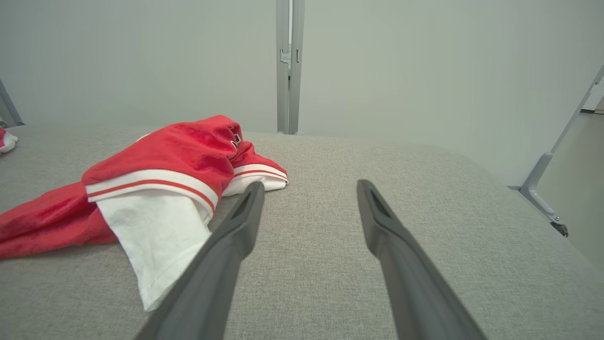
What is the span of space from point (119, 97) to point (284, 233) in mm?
863

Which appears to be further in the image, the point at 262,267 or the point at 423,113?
the point at 423,113

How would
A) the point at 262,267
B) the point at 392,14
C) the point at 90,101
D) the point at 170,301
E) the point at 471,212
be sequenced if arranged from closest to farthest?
the point at 170,301 → the point at 262,267 → the point at 471,212 → the point at 392,14 → the point at 90,101

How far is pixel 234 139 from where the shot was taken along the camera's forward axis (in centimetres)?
26.0

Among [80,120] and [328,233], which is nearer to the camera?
[328,233]

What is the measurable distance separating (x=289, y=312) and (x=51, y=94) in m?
1.120

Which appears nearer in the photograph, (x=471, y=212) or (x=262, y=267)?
(x=262, y=267)

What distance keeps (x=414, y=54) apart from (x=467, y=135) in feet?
1.186

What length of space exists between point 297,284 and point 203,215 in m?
0.108

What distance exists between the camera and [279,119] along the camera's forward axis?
0.811m

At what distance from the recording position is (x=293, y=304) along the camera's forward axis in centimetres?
19.4

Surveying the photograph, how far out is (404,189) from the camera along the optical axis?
0.337 meters

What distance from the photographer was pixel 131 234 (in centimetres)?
20.6

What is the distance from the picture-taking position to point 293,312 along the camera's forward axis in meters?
0.189

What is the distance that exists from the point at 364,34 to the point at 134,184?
0.709 meters

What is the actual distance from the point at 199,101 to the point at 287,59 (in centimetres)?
32.6

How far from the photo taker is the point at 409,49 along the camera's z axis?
0.695 m

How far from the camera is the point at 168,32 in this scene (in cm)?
67.7

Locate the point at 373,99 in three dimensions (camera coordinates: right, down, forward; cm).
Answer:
(23.7, -23.2, 77.1)

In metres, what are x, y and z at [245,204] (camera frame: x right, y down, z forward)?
(-0.023, 0.014, 0.095)

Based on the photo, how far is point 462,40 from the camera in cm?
68.0

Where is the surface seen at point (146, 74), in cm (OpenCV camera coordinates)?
(-50.3, -30.8, 73.9)

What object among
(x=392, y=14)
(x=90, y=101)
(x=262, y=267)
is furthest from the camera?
(x=90, y=101)
